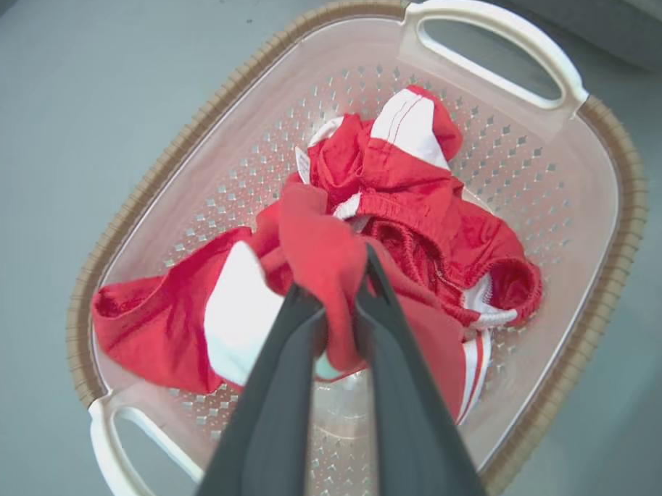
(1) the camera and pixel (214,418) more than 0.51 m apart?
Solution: no
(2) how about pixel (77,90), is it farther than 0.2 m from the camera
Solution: yes
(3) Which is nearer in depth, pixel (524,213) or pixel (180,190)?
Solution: pixel (180,190)
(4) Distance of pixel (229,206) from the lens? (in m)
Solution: 0.253
